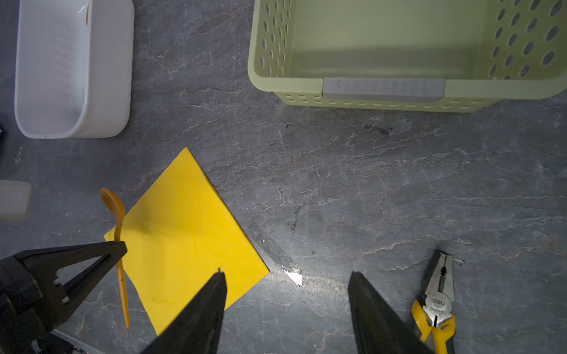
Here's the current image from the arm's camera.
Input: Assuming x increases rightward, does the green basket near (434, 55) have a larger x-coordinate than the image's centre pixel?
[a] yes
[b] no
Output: [a] yes
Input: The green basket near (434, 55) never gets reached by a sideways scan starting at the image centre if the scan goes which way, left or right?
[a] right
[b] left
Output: [b] left
